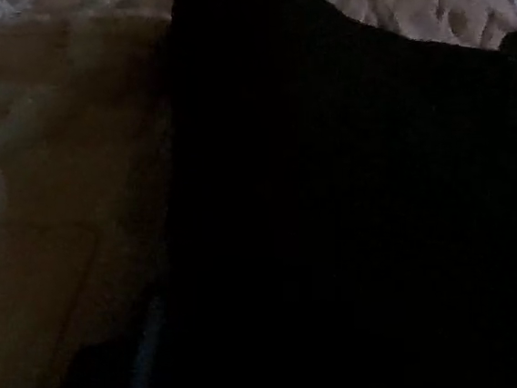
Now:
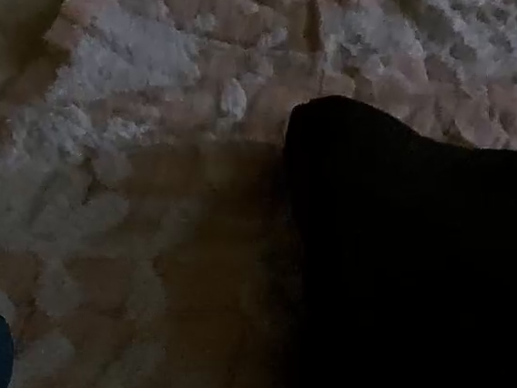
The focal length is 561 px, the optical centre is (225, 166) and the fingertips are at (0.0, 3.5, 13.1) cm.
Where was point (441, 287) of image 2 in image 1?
[361, 187]
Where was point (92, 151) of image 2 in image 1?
out of view
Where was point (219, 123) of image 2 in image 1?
out of view
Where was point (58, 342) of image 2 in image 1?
out of view
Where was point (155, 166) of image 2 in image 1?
[16, 45]
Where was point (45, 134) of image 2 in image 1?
out of view
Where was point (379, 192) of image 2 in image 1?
[284, 66]
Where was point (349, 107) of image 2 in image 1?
out of view
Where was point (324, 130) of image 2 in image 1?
out of view
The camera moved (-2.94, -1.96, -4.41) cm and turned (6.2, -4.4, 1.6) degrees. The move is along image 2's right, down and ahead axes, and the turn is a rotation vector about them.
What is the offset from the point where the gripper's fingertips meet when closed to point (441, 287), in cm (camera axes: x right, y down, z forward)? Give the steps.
In image 1: (361, 187)
Lens distortion: too large to triangulate
Depth by eye ~ 17.3 cm
Right of the camera ~ 7.2 cm
Down from the camera ~ 4.0 cm
Offset = (right, down, depth) - fingertips = (7.2, 4.0, 17.3) - (0.0, 3.5, 13.1) = (7.2, 0.5, 4.2) cm
Between the fingers? no
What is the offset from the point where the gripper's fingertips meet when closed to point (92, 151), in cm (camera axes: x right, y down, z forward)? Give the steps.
In image 1: out of view, so can't triangulate
Depth by eye ~ 24.2 cm
Right of the camera = (x - centre x) * depth / focal length = (92 - 225) * 24.2 / 561 = -5.7 cm
Down from the camera = (y - centre y) * depth / focal length = (151 - 166) * 24.2 / 561 = -0.6 cm
Offset = (right, down, depth) - fingertips = (-5.7, -0.6, 24.2) - (0.0, 3.5, 13.1) = (-5.7, -4.1, 11.1) cm
Between the fingers? no
